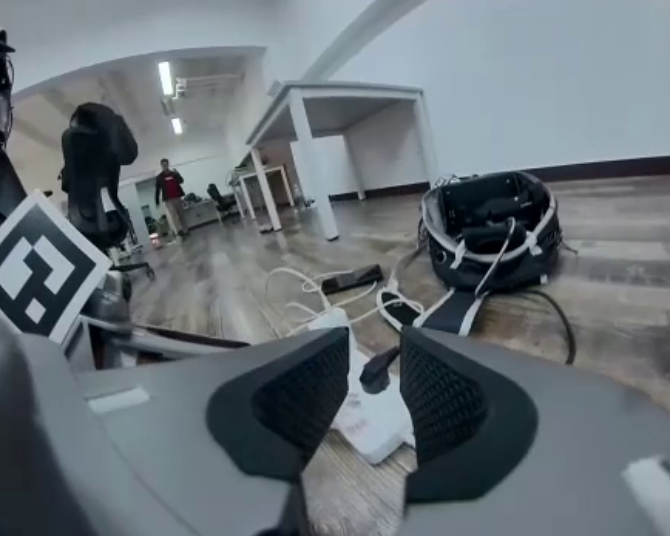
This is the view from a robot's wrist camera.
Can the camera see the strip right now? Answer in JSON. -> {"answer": true}
